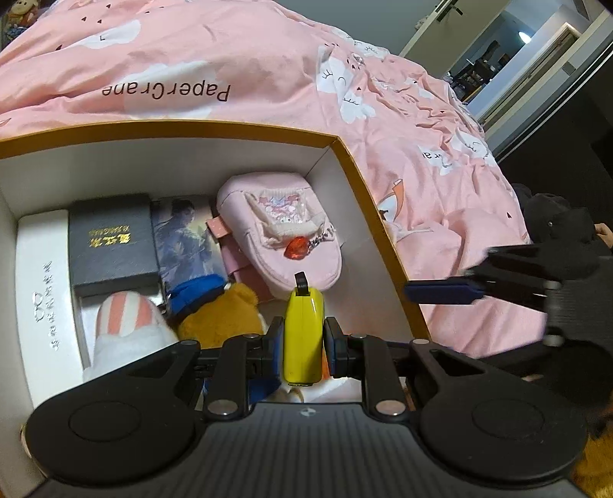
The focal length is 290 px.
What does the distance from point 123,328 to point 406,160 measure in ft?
1.420

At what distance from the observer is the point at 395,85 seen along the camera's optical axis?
0.691 metres

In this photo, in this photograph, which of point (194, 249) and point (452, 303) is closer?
point (452, 303)

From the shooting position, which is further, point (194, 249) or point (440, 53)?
point (440, 53)

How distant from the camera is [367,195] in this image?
8.98 inches

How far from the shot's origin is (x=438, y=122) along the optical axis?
0.639 m

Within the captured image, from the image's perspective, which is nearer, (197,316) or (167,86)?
(197,316)

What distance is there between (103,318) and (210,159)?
0.473ft

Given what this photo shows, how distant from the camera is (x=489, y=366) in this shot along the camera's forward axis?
0.068 meters

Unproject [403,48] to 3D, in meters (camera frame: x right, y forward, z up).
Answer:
(0.644, 1.470, 1.383)

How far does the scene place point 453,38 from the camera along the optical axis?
4.641 ft

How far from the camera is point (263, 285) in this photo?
23.4cm

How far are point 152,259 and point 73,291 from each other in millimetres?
71

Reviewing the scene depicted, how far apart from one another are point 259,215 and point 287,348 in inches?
4.97

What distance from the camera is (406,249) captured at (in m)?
0.287

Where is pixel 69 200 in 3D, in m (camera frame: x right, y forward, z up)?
(-0.195, 0.167, 0.043)

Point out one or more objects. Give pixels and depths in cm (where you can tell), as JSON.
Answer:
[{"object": "white case", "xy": [42, 276]}, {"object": "pink printed bed cover", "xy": [422, 134], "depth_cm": 56.0}, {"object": "dark grey case", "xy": [111, 241], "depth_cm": 17.8}, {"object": "blue hat", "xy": [197, 293], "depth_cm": 17.5}, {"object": "pink pouch", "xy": [284, 226], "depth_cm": 22.3}, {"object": "open gold-rimmed box", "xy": [360, 184], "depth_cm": 23.3}]

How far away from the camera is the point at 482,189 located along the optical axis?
499 mm
